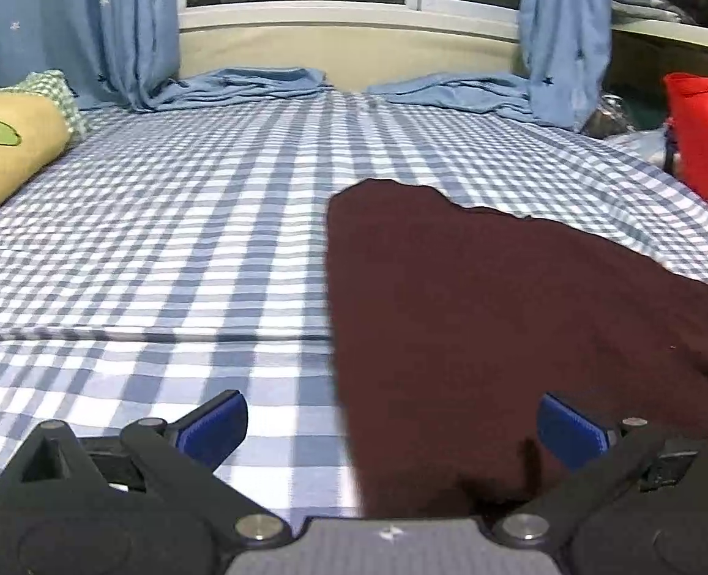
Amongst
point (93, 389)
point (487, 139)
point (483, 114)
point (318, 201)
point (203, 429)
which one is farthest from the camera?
point (483, 114)

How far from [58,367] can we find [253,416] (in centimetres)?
17.1

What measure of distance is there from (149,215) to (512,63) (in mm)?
1329

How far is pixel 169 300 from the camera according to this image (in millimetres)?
379

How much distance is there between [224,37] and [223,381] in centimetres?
133.4

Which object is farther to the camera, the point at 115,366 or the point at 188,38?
the point at 188,38

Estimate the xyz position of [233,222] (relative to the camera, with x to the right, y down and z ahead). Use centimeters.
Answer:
(-14.1, -7.5, 51.3)

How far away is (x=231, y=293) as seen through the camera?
0.391 metres

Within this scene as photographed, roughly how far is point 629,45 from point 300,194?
138.8 cm

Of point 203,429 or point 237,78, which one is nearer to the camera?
point 203,429

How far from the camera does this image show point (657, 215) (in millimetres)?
607

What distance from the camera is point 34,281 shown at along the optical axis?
1.314 feet

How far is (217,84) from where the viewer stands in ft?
4.052

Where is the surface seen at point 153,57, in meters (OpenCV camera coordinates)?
(-0.598, -0.661, 1.107)

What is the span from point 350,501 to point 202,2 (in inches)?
63.33

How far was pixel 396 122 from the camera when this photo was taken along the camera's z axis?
100.7 centimetres

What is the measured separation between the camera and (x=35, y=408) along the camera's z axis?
259 millimetres

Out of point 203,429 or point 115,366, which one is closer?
point 203,429

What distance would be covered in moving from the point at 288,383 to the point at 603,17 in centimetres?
134.4

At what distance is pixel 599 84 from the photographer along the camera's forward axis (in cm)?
106.9

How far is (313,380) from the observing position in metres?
0.303

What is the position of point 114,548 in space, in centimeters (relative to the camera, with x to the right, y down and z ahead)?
(-3.5, 3.7, 5.0)

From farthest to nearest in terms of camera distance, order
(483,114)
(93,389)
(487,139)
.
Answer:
1. (483,114)
2. (487,139)
3. (93,389)
